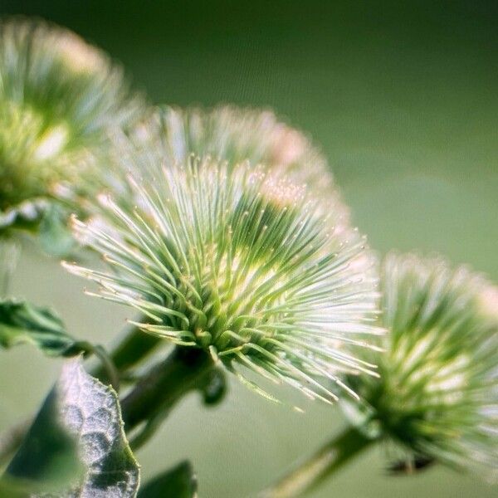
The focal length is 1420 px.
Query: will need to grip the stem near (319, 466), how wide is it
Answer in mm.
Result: 4 mm
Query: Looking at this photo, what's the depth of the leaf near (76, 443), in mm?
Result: 140 mm
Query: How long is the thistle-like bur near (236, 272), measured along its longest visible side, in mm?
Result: 35 mm
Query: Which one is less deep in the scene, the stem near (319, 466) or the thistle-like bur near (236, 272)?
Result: the thistle-like bur
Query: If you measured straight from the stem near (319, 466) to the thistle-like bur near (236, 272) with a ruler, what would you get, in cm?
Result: 4 cm
